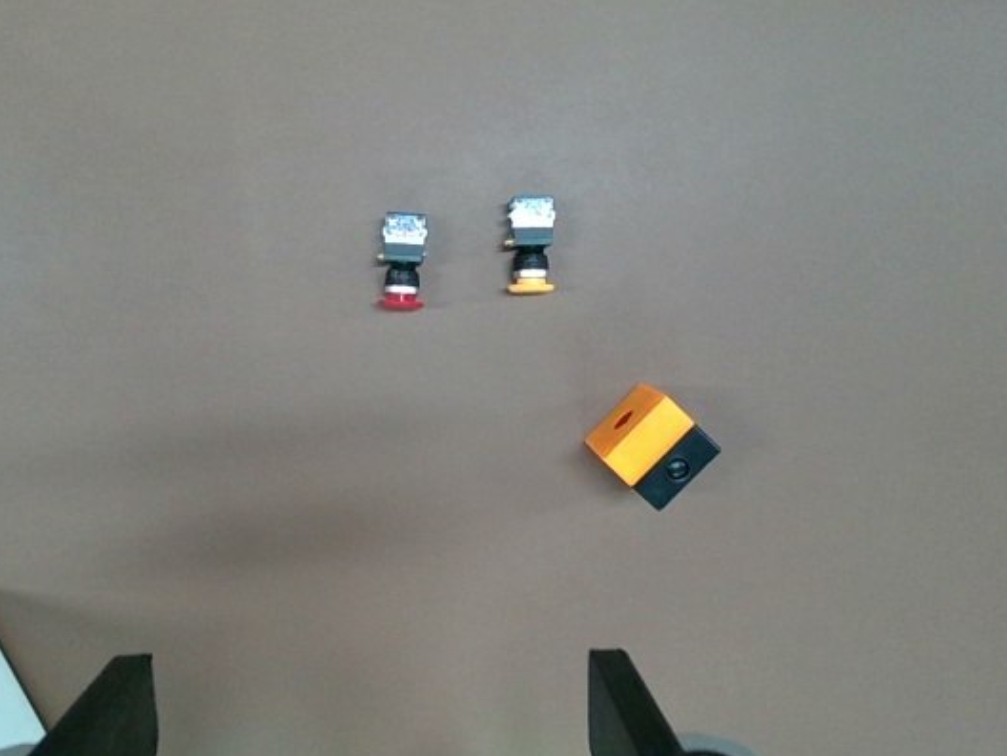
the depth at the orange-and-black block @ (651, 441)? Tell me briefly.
The orange-and-black block @ (651, 441) sits about 58.4 centimeters away.
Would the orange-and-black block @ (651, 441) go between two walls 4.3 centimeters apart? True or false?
false
